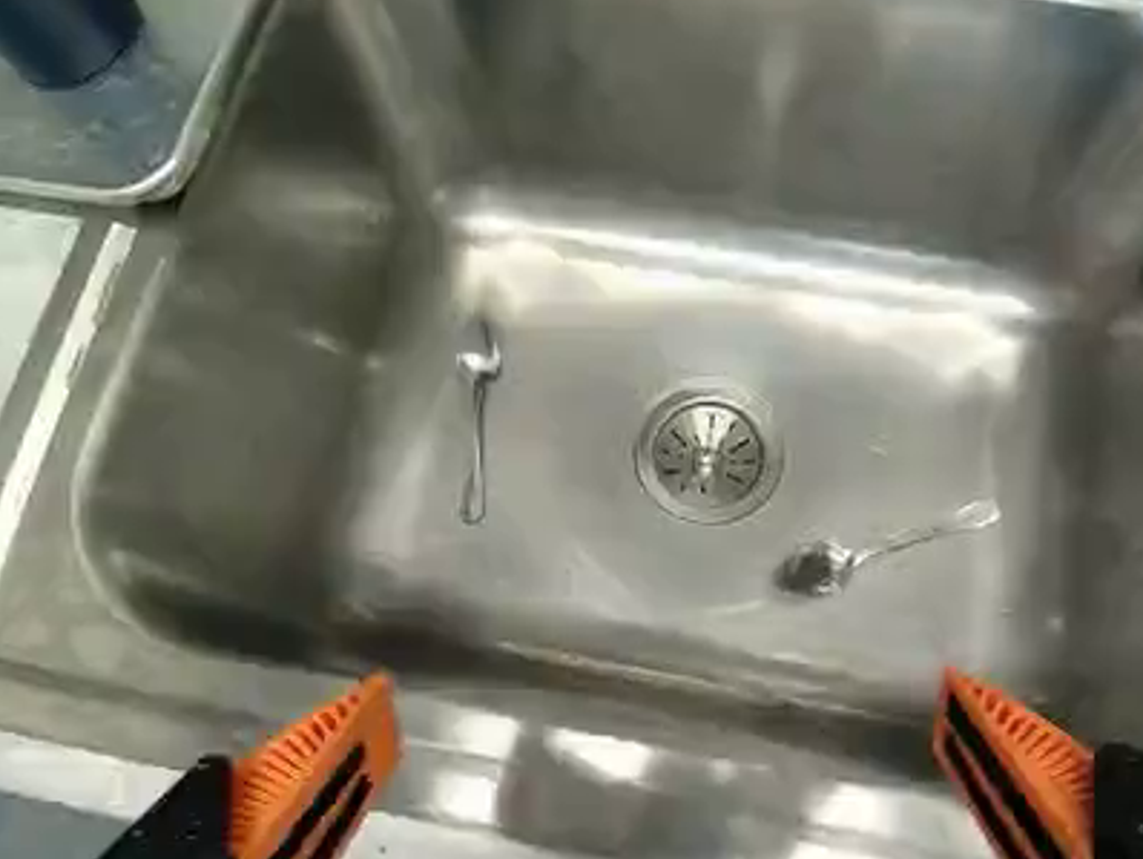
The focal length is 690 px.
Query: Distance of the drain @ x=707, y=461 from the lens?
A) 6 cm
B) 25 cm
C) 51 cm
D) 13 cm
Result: C
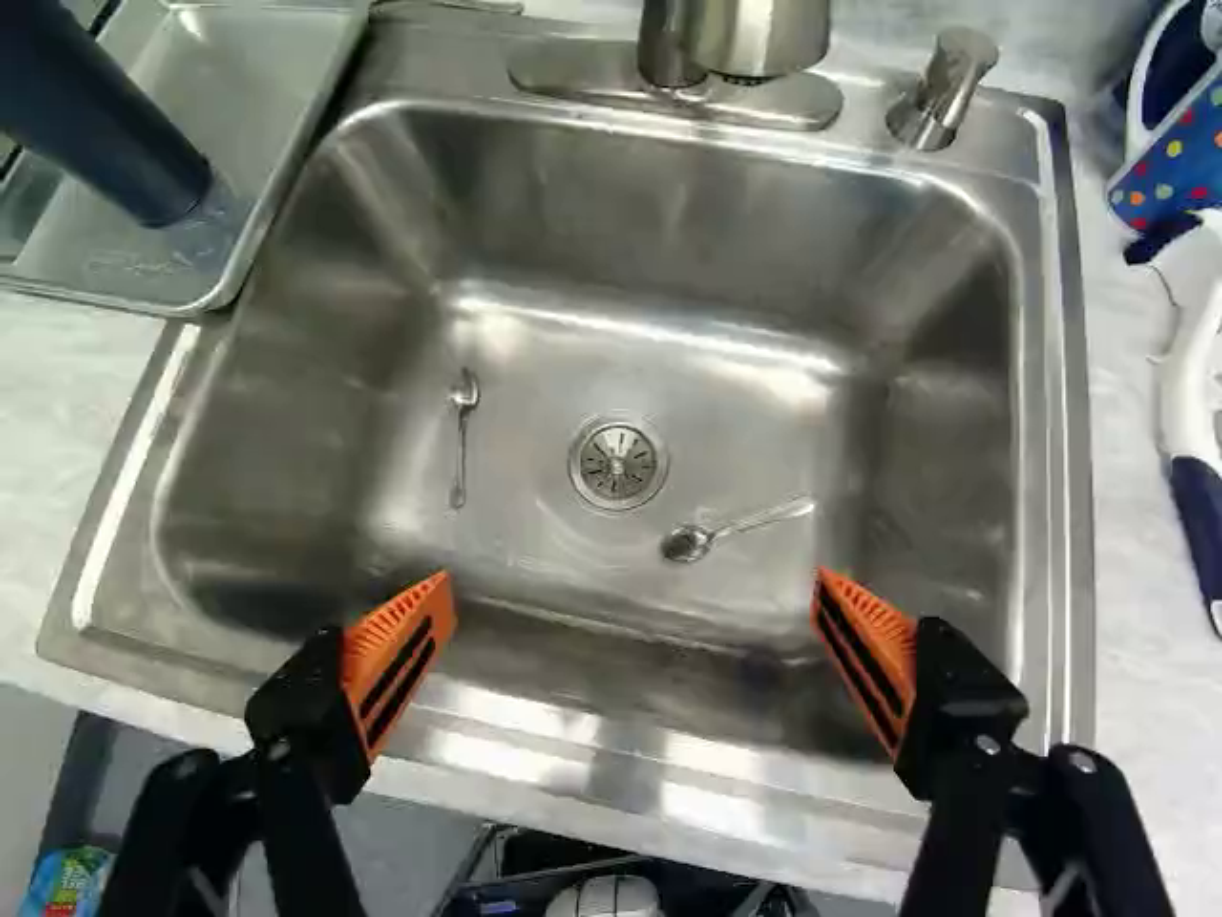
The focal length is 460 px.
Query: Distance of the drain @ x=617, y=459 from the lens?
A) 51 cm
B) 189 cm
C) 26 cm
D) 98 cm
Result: A
